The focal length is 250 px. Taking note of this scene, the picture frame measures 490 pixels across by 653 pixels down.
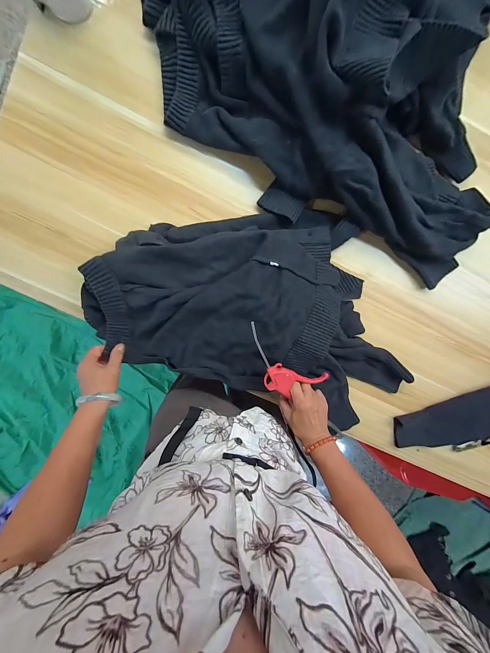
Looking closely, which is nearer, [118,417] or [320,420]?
[320,420]

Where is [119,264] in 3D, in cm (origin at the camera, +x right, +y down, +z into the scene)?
(-22.8, -11.3, 44.6)

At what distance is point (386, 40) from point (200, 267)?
0.410m

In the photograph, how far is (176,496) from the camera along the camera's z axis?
232 mm

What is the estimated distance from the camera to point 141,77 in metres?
0.460

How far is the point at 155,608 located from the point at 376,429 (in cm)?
55.9

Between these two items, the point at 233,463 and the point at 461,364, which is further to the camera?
the point at 461,364

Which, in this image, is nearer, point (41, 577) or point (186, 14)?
point (41, 577)

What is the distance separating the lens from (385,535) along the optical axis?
1.196 ft

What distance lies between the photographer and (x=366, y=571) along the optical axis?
0.696 ft

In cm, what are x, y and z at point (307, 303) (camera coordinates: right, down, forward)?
(11.8, -4.4, 46.0)

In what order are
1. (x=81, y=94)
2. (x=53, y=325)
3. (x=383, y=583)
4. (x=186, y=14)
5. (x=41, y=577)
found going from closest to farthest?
(x=41, y=577) → (x=383, y=583) → (x=186, y=14) → (x=81, y=94) → (x=53, y=325)

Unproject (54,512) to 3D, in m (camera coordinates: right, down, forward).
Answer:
(-0.245, 0.239, 0.316)

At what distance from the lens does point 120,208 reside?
49.6cm

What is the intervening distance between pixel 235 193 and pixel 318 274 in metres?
0.230

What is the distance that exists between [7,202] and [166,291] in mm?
360

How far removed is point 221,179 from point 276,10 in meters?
0.229

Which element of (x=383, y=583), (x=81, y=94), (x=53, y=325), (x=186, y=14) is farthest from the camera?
(x=53, y=325)

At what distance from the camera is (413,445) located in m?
0.570

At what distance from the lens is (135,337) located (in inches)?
19.45

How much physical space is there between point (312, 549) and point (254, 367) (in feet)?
1.067

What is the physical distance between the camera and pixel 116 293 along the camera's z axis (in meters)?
0.456

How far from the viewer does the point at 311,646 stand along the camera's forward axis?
0.159 metres
